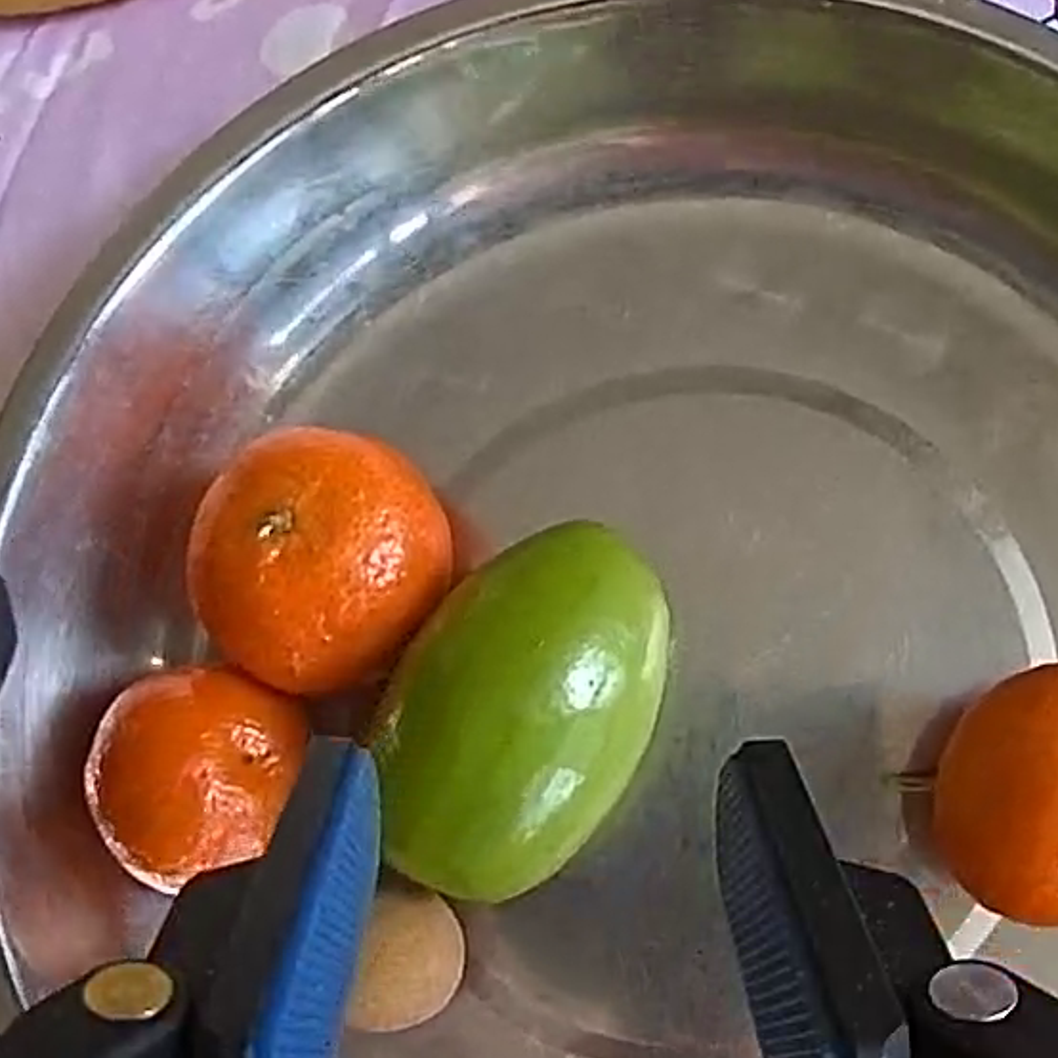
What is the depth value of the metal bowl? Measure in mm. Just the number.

188

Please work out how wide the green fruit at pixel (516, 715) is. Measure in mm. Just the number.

36

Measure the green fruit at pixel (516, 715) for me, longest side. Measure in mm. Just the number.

56

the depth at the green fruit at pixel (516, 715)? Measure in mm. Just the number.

155

